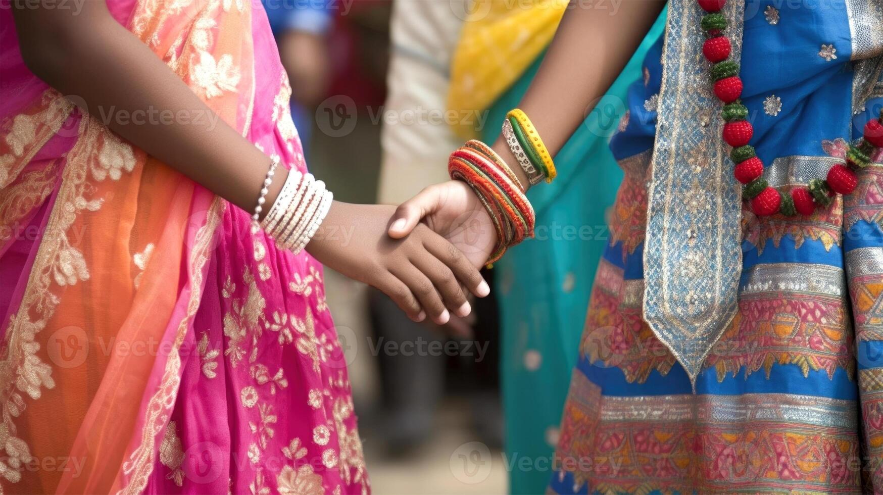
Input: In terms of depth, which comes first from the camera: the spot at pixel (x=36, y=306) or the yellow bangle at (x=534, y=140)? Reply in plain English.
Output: Looks like the spot at pixel (x=36, y=306).
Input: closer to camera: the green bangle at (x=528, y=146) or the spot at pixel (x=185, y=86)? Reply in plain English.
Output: Looks like the spot at pixel (x=185, y=86).
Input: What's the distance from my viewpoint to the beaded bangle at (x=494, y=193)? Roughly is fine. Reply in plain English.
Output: It's roughly 877 mm from the lens.
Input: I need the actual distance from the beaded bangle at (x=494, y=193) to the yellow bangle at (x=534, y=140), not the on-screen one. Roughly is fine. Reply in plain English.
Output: Looks like 53 mm.
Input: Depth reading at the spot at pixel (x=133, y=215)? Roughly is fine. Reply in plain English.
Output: 774 mm or so.
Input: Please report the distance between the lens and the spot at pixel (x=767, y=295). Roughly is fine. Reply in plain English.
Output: The camera is 797 mm from the spot at pixel (x=767, y=295).
